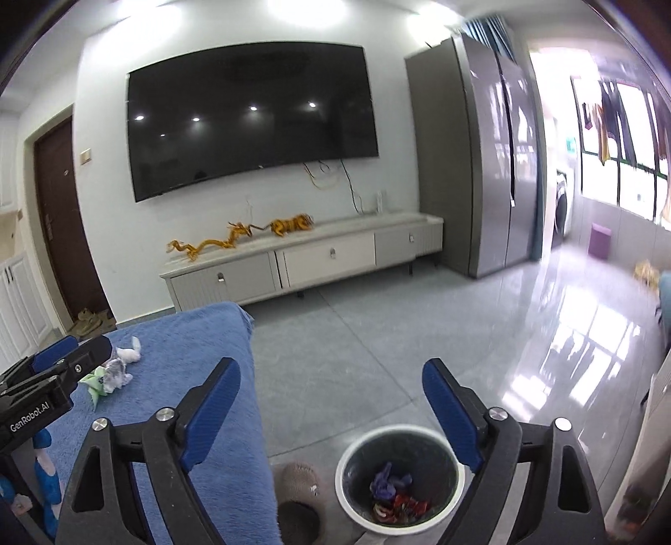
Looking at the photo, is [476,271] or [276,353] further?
[476,271]

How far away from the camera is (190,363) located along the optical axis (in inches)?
16.62

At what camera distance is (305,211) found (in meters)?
1.606

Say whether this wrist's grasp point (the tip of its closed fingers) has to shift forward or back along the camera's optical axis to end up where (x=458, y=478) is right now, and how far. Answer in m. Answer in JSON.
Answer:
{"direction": "forward", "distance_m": 0.219}

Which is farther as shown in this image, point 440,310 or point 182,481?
point 440,310

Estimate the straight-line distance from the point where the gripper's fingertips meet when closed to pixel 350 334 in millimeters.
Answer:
1138

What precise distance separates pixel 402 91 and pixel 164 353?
7.005 ft

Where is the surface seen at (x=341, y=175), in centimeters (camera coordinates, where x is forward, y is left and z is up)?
(159.6, -6.9, 78.0)

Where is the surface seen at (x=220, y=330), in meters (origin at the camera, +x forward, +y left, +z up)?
(0.513, 0.236, -0.082)

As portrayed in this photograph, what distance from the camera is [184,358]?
43.3 cm

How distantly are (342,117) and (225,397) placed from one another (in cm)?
170.8

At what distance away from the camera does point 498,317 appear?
1.208 metres

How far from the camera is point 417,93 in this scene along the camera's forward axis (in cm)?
141.9

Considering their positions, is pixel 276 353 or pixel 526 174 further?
pixel 526 174

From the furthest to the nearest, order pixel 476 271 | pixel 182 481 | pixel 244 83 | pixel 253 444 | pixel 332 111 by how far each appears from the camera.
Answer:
pixel 476 271 > pixel 332 111 > pixel 244 83 > pixel 253 444 > pixel 182 481

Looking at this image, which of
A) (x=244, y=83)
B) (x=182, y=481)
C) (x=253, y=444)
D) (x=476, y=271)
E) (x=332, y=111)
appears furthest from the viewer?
(x=476, y=271)

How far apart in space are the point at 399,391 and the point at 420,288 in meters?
0.857

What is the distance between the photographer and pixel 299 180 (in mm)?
1510

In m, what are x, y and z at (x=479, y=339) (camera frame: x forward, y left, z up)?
(1.083, -0.718, -0.228)

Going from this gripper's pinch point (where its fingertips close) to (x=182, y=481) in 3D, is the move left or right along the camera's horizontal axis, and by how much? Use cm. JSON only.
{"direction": "left", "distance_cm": 4.0}

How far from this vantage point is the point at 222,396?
93mm

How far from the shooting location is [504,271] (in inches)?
66.61

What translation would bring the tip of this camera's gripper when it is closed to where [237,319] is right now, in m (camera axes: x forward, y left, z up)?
(0.429, 0.213, -0.025)

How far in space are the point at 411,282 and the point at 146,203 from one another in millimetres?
1765

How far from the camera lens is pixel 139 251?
1.272m

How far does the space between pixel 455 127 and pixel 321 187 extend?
3.268ft

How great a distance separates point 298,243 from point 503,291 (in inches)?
53.03
